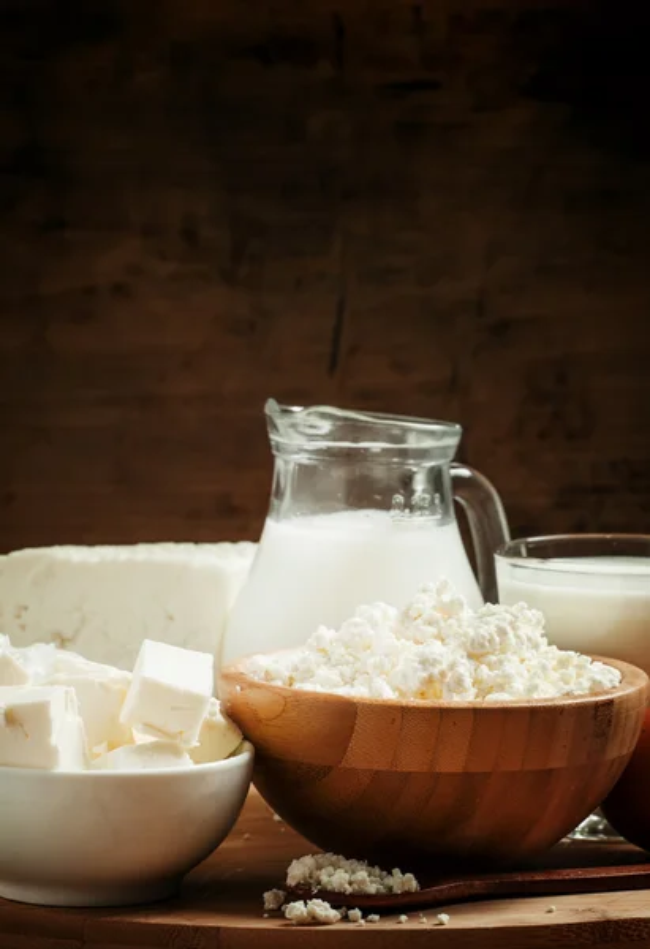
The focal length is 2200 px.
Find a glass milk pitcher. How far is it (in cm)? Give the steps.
Position in the image: (358, 524)
Edge pixels: (222, 650), (459, 438)
Span in pixels = sqrt((459 - 222)^2 + (650 - 438)^2) = 318 px
True span ≈ 13.1 cm
Depth = focal length * true span / span in pixels = 2200 * 13.1 / 318 = 90.6 cm
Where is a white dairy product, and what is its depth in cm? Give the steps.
Position in the image: (437, 654)
Edge pixels: (253, 657), (617, 672)
Span in pixels = sqrt((617 - 253)^2 + (672 - 657)^2) = 364 px
True span ≈ 12.7 cm
Depth = focal length * true span / span in pixels = 2200 * 12.7 / 364 = 76.8 cm
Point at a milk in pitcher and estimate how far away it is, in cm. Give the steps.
Position in the image: (339, 573)
Edge pixels: (234, 608), (459, 535)
Span in pixels = sqrt((459 - 234)^2 + (608 - 535)^2) = 237 px
True span ≈ 9.6 cm
Depth = focal length * true span / span in pixels = 2200 * 9.6 / 237 = 89.1 cm
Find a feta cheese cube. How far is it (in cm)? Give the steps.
Position in the image: (170, 691)
Edge pixels: (160, 737), (177, 647)
Span in pixels = sqrt((177 - 160)^2 + (737 - 647)^2) = 92 px
True span ≈ 3.1 cm
Depth = focal length * true span / span in pixels = 2200 * 3.1 / 92 = 74.1 cm
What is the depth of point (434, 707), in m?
0.73
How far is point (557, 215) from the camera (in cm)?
118.1
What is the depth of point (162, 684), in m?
0.73
